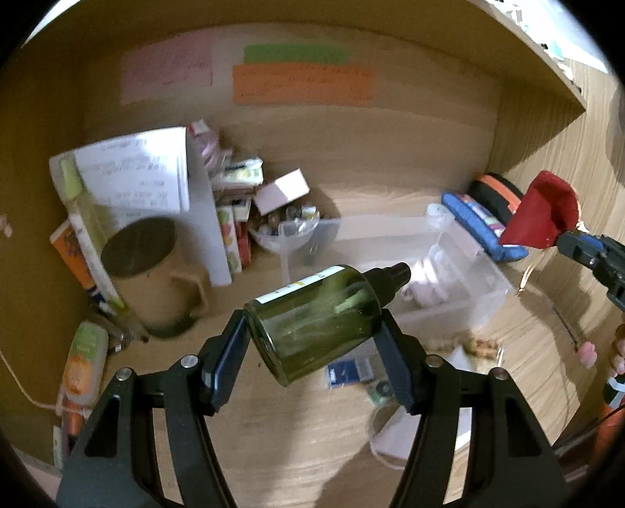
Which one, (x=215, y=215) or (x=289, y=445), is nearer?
(x=289, y=445)

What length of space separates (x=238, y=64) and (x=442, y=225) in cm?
38.4

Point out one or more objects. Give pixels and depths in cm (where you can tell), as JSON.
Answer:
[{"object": "white bag", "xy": [403, 436], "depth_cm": 14.2}, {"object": "brown mug", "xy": [148, 274], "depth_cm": 17.6}, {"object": "dark green spray bottle", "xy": [321, 313], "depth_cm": 9.0}, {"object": "bin", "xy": [462, 309], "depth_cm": 20.7}, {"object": "pouch", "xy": [544, 215]}]

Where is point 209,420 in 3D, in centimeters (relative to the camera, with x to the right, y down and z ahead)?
(-9.6, 15.7, 17.1)

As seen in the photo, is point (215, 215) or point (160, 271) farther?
point (215, 215)

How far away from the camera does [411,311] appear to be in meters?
0.284

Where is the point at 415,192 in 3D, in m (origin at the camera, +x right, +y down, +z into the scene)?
(0.206, -0.122, 0.438)

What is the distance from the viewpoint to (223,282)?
1.008ft

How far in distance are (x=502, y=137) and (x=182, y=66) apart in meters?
0.600

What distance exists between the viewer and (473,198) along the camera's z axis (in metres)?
0.417

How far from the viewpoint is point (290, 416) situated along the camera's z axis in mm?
184

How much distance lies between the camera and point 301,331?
85 millimetres

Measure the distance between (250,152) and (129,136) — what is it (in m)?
0.200

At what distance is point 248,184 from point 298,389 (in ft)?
0.726

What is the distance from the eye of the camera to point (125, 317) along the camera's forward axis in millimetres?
240

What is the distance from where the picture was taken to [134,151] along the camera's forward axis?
0.146 m

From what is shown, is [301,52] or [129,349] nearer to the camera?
[129,349]

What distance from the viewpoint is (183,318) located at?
0.760 ft
